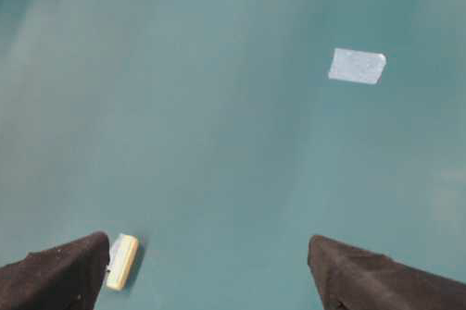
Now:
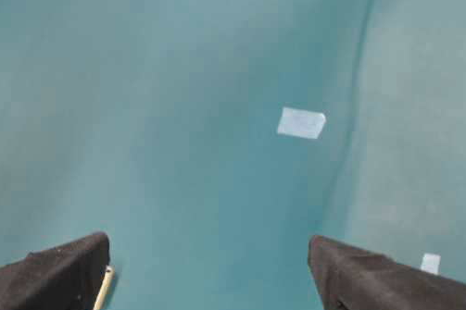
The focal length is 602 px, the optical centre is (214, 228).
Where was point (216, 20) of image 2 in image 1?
out of view
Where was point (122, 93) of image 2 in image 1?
[144, 35]
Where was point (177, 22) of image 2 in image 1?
out of view
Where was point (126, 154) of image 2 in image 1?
[149, 105]
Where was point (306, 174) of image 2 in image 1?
[362, 126]
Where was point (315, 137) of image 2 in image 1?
[373, 82]
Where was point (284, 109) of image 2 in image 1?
[337, 50]
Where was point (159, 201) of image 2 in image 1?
[188, 160]
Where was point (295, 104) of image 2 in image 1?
[350, 44]
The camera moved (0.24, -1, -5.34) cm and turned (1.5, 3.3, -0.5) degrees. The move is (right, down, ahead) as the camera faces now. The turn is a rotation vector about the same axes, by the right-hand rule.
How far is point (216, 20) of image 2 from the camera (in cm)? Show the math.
In image 1: out of view, so can't triangulate
Depth ≈ 37.9 cm
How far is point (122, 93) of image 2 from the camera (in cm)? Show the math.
In image 1: (144, 35)
Lens distortion: small
Corrected for the turn = (144, 35) rotated by (-1.5, -3.3, 0.5) degrees = (111, 50)
Shift in y = 50 − 93 = -43 px
Pixels from centre = 50 − 228 = -178 px
Depth = (focal length × move down − pixels from centre × move ahead) / shift = (602 × (-1) − (-178) × (-5.34)) / (-43) = (-602 − 950.52) / (-43) = -1552.52 / (-43) = 36.1 cm
